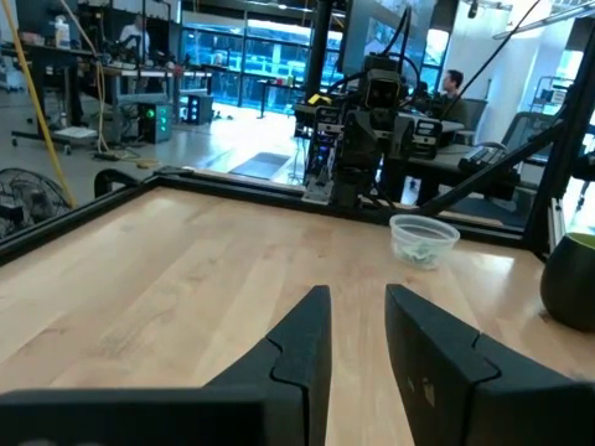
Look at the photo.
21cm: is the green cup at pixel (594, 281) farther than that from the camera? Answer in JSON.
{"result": true}
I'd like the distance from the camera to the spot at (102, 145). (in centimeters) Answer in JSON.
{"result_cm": 444.1}
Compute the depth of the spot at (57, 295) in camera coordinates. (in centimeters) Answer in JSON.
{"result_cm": 41.6}
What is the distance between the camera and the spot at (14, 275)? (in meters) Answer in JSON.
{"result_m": 0.442}
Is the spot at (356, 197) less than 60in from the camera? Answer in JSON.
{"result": true}
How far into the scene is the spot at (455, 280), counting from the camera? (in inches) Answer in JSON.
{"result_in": 21.7}
